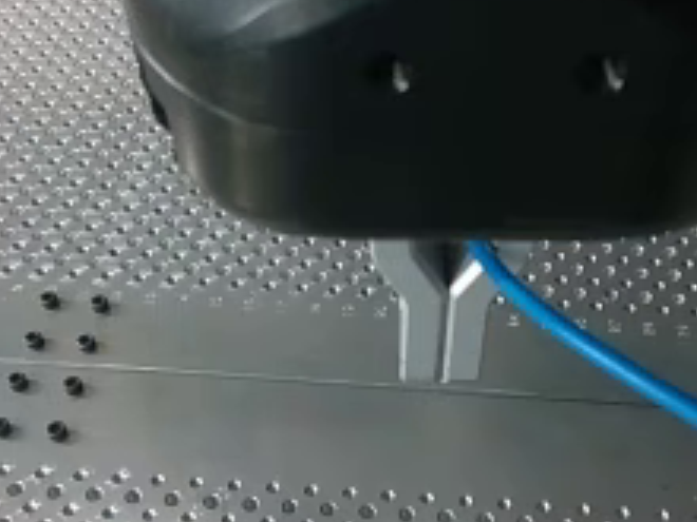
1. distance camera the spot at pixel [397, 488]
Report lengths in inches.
Roughly 19.4 in from the viewpoint.
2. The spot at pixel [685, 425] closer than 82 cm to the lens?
yes
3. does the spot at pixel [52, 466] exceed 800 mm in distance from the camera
no
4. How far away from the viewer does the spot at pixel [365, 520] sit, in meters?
I'd estimate 0.480 m.
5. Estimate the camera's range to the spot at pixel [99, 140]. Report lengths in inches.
Looks like 26.8 in.
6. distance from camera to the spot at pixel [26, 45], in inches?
The spot at pixel [26, 45] sits about 29.8 in away.
